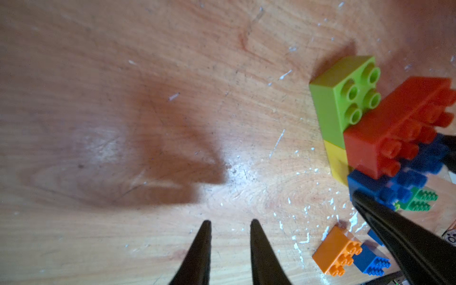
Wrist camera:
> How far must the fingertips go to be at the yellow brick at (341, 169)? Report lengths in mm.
108 millimetres
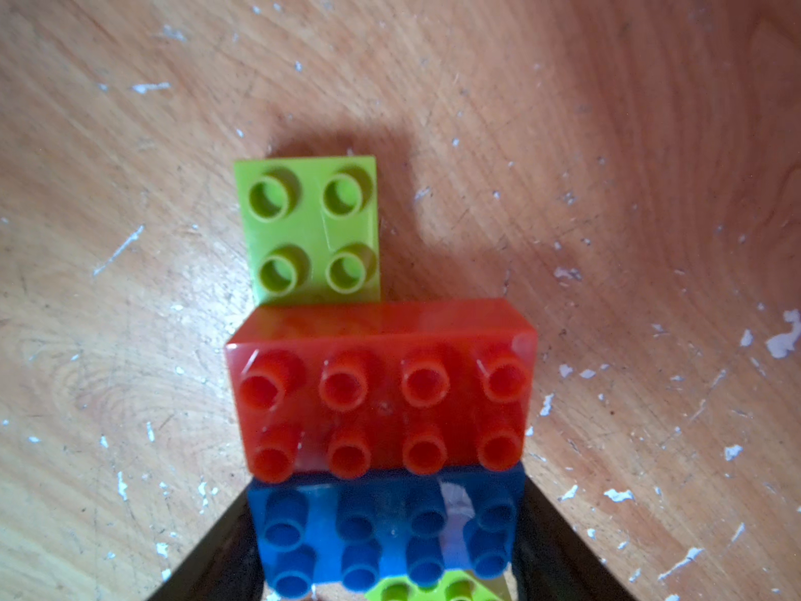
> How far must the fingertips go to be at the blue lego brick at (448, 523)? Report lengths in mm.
20 millimetres
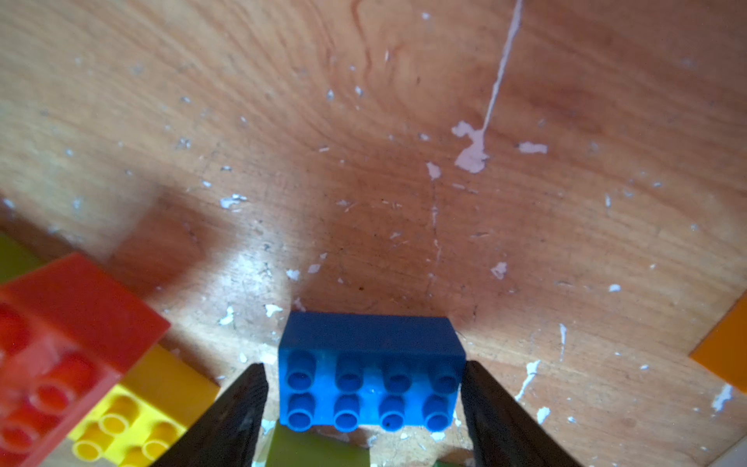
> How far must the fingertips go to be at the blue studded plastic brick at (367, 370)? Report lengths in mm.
8 millimetres
